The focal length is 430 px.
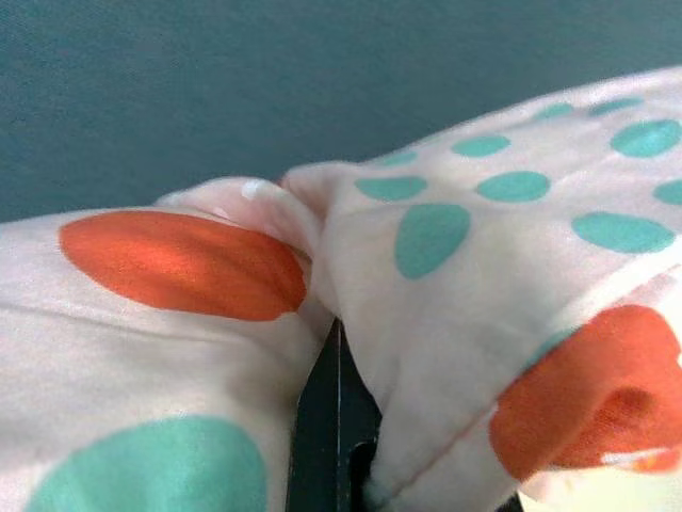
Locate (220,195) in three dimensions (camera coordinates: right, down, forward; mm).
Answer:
(-37, -17, 130)

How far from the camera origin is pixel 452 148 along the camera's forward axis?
0.11 meters

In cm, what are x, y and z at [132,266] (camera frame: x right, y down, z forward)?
(-4.4, 0.3, 9.1)

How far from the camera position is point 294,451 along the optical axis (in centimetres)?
6.5

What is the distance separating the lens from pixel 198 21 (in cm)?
19.4

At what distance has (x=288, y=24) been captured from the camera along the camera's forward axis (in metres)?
0.20

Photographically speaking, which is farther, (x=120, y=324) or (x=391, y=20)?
(x=391, y=20)

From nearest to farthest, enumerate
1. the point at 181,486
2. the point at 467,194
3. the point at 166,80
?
the point at 181,486 < the point at 467,194 < the point at 166,80

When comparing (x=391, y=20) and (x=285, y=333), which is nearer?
(x=285, y=333)

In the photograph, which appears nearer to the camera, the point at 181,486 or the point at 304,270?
the point at 181,486

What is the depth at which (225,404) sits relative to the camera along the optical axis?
7.1 centimetres

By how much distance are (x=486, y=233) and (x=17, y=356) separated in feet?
0.26

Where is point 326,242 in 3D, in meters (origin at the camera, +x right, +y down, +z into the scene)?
(-0.003, -0.002, 0.090)

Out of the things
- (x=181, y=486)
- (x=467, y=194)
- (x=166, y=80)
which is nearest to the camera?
(x=181, y=486)

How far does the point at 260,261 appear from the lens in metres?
0.11

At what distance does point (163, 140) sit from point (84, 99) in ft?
0.12

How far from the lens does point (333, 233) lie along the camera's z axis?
0.291 feet

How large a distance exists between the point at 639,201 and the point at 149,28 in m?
0.20

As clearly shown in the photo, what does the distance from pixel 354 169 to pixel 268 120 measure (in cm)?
12.7

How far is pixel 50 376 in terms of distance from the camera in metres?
0.07

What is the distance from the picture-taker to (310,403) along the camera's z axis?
71mm

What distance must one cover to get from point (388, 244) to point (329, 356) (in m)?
0.02

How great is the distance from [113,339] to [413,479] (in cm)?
5.6
